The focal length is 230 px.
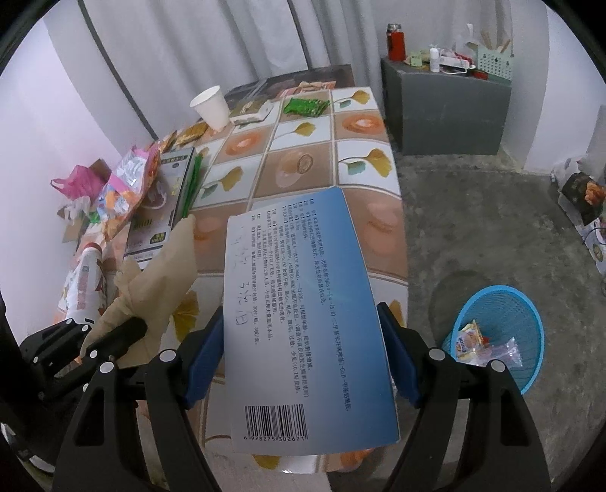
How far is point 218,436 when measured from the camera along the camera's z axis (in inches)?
5.21

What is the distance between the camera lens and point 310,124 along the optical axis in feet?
1.12

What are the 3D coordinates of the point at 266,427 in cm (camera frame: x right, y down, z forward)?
(-1.4, 7.0, 7.2)

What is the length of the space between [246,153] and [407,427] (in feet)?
2.32

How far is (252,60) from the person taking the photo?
2.670 ft

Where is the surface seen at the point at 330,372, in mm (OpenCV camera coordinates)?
(11, 46, 79)

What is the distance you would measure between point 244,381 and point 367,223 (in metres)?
0.17

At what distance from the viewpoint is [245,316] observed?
10.1 centimetres

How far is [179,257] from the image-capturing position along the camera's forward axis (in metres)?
0.15

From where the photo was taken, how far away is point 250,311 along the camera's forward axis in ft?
0.33

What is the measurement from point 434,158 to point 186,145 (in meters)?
0.99

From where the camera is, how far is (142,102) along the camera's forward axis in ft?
3.00

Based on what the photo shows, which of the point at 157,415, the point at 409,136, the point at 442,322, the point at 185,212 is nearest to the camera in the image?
the point at 157,415

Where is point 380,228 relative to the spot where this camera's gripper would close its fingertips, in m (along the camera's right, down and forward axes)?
(0.075, -0.057, 0.084)

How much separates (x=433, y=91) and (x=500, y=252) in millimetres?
640

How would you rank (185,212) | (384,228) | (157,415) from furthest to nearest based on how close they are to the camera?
1. (185,212)
2. (384,228)
3. (157,415)

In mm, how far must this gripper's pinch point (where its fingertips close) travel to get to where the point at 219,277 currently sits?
119

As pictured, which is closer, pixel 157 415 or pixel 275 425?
pixel 157 415

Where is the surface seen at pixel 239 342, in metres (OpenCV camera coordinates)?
(-0.027, 0.041, 0.095)

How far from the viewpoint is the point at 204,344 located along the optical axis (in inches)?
3.24

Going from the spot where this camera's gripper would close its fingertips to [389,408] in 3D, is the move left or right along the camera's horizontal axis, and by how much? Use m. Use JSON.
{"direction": "right", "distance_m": 0.031}

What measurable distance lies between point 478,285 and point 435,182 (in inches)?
17.97

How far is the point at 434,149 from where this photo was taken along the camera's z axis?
2.815 feet

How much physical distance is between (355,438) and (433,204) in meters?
0.87

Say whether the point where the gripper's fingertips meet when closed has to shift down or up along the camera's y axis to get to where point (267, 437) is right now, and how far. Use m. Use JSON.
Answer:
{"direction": "down", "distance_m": 0.037}

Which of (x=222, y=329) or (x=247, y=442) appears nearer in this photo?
(x=247, y=442)

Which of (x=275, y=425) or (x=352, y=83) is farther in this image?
(x=352, y=83)
